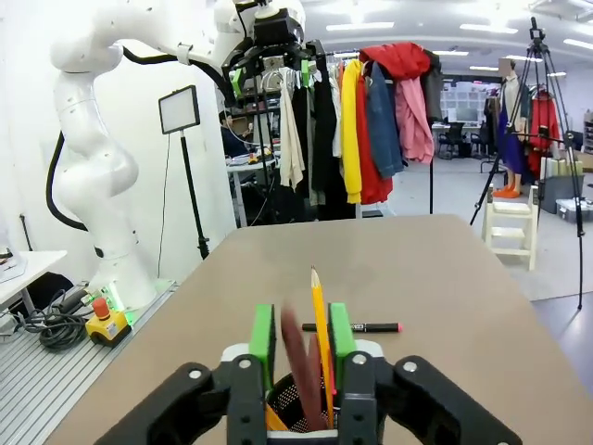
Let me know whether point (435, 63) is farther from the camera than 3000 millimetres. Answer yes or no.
No

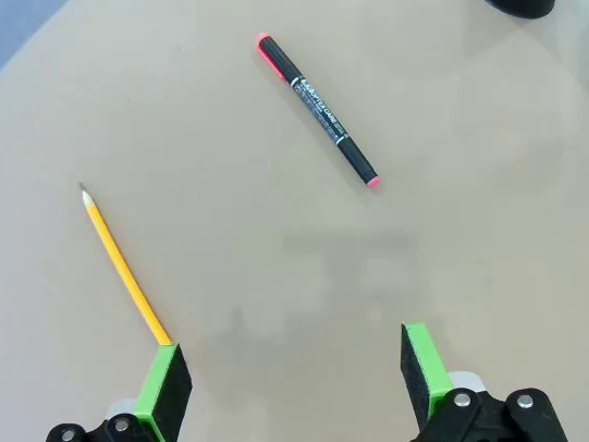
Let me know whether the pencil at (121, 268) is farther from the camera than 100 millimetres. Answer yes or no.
Yes

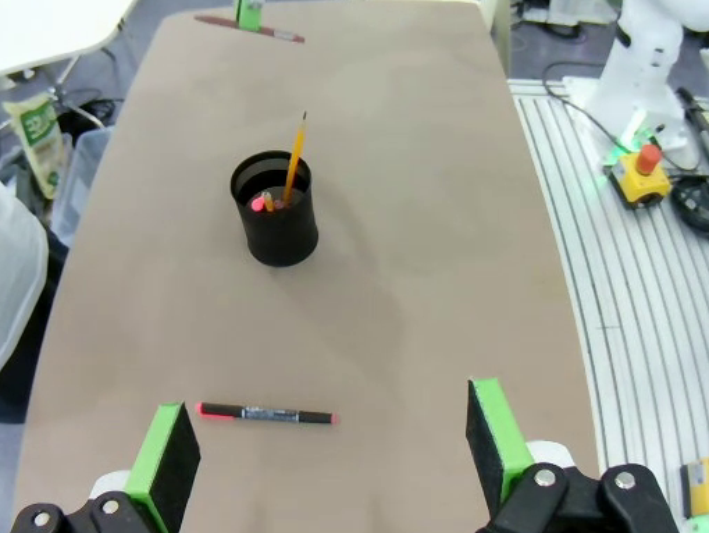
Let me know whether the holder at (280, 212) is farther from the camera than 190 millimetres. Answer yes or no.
Yes

